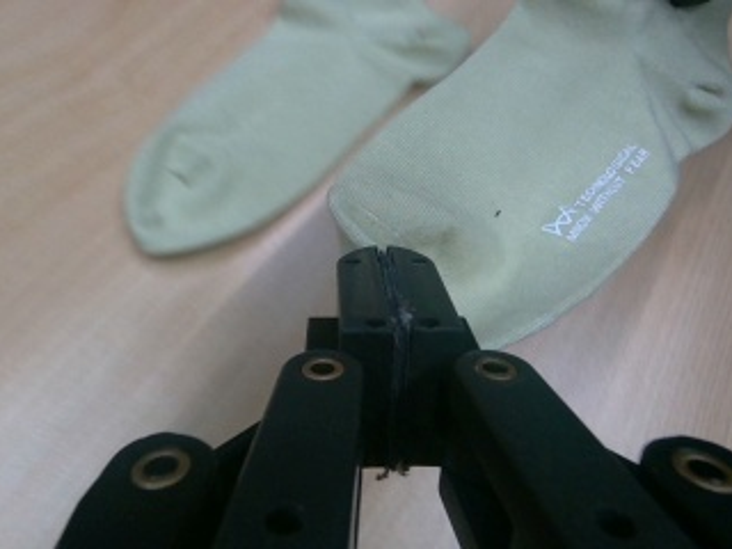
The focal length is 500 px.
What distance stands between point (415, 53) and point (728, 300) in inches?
7.06

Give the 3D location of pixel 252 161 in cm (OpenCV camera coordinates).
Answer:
(-4.9, -4.9, 21.2)

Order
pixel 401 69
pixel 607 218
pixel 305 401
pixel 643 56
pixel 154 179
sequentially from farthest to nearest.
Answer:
pixel 401 69
pixel 154 179
pixel 643 56
pixel 607 218
pixel 305 401

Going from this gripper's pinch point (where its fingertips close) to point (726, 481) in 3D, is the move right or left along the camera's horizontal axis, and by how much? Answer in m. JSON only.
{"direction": "right", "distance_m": 0.039}

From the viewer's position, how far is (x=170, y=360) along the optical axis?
0.169 metres

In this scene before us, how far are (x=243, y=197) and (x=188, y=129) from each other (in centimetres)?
4.5

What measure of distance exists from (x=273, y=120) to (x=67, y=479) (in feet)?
0.532

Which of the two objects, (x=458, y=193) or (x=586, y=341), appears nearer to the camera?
(x=458, y=193)

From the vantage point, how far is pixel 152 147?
20.6 centimetres

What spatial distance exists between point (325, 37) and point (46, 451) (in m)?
0.221

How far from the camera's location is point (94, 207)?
0.630ft

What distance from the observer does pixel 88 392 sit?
0.526ft

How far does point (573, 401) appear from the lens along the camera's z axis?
18.0 cm

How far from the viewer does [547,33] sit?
0.585 feet

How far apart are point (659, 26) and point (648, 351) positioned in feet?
0.384

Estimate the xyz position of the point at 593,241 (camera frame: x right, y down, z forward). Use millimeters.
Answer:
(64, -9, 145)

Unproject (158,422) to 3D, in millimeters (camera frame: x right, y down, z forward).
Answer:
(-68, 49, 159)

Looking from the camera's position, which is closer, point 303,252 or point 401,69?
point 303,252

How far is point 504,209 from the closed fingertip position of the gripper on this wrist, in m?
0.062

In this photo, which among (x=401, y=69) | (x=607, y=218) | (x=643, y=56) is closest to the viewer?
(x=607, y=218)

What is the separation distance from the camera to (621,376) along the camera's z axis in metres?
0.188

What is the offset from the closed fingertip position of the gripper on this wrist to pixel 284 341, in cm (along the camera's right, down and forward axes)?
(-3.1, 1.7, 6.3)

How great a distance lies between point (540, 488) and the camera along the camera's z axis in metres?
0.054

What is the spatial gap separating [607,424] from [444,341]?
0.126 metres

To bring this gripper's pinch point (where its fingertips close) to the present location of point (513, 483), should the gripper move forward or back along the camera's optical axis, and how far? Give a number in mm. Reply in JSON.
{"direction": "back", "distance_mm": 57}

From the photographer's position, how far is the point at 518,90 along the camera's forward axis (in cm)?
17.2

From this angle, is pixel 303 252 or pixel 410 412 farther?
pixel 303 252
